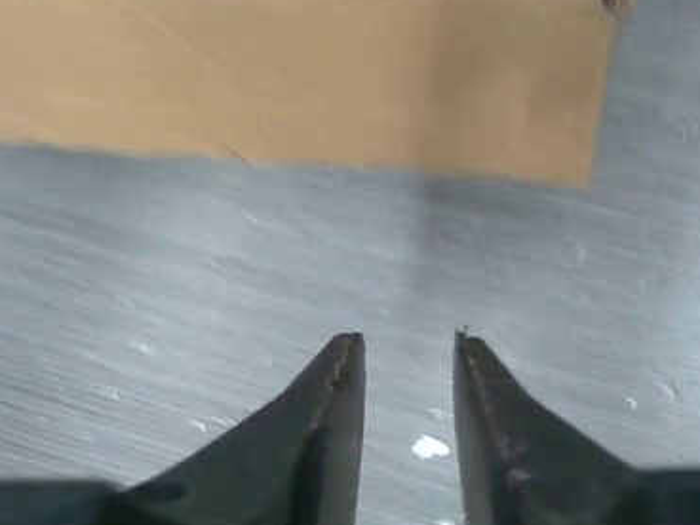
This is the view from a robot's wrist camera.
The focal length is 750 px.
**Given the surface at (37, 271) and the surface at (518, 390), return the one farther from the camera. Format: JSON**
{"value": "surface at (37, 271)"}

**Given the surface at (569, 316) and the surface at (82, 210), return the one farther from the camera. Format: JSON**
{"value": "surface at (82, 210)"}

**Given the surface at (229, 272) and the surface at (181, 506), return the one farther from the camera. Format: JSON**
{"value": "surface at (229, 272)"}

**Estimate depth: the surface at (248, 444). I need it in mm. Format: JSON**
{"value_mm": 92}

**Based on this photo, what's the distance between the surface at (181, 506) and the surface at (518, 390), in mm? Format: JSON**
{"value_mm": 56}

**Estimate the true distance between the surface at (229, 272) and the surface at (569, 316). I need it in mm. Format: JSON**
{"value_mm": 114}

